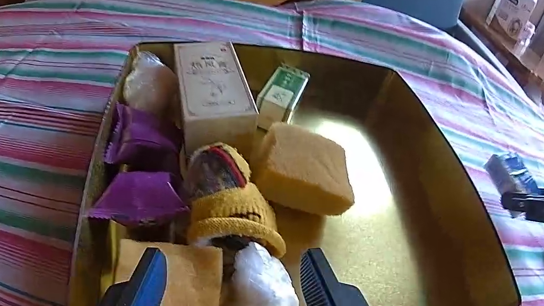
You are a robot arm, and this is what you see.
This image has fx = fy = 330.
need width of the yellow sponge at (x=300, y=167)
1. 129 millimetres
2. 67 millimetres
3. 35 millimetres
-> 2.
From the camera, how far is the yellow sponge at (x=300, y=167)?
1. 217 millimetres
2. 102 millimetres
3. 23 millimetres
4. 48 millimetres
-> 1.
